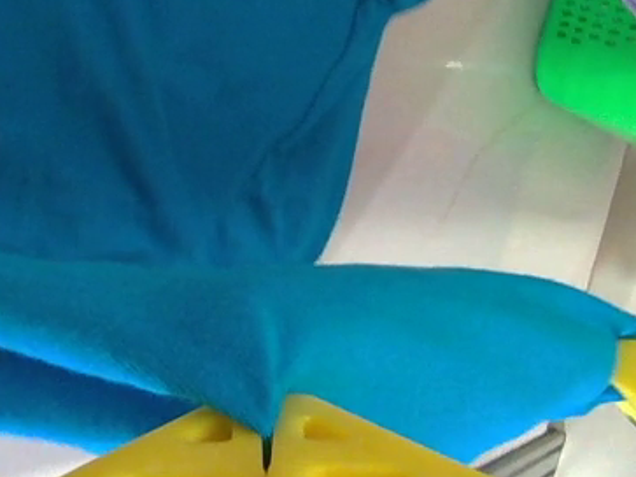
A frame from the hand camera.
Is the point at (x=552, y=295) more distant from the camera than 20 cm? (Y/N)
Y

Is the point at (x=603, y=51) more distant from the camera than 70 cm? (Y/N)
N

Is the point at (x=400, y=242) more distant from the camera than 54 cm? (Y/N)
N

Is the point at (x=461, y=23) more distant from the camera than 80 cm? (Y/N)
N

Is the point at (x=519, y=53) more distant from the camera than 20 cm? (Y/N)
Y

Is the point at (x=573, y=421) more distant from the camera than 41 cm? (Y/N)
Y

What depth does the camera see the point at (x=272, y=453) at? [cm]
7.6

